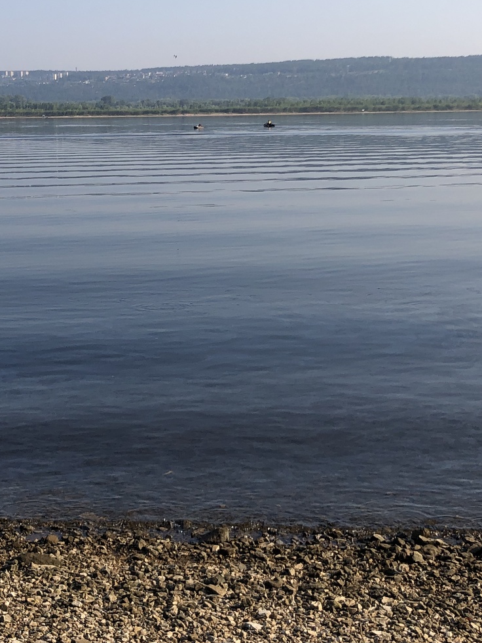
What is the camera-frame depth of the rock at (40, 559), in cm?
910.9
